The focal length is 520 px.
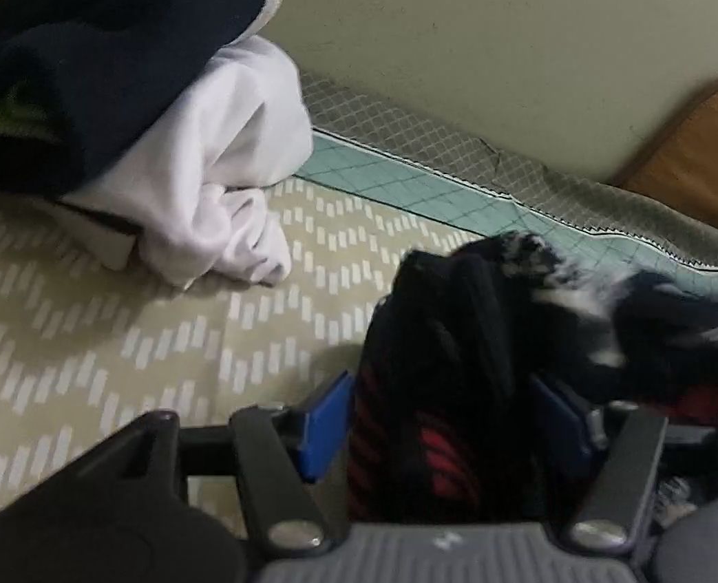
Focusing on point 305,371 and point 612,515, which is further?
point 305,371

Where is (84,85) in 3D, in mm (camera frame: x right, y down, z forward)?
(-99, -69, 150)

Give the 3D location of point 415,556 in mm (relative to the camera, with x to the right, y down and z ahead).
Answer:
(6, 33, 57)

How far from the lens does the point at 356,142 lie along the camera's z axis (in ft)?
1.354

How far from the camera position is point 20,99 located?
16.4 centimetres

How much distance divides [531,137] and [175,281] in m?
0.414

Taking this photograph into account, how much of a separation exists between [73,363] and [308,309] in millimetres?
117

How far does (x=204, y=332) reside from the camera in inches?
8.50

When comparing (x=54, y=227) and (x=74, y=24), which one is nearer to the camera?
(x=74, y=24)

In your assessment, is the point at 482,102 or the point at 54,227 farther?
the point at 482,102

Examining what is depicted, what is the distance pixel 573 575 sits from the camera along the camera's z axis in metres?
0.049

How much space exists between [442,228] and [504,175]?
0.558 ft

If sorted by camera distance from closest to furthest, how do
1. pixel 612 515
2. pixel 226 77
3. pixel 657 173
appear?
pixel 612 515, pixel 226 77, pixel 657 173

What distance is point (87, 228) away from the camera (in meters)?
0.206

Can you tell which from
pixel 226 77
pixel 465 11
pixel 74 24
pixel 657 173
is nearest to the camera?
pixel 74 24

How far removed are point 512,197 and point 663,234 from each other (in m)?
0.213

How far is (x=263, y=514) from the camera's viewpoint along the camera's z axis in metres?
0.067

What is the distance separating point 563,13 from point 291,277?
0.364m

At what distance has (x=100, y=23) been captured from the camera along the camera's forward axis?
0.181 metres

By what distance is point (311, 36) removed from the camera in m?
0.422

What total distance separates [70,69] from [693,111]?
57.3 centimetres

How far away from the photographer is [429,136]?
0.460 meters

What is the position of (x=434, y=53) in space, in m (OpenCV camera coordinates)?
(0.064, -0.220, 0.434)
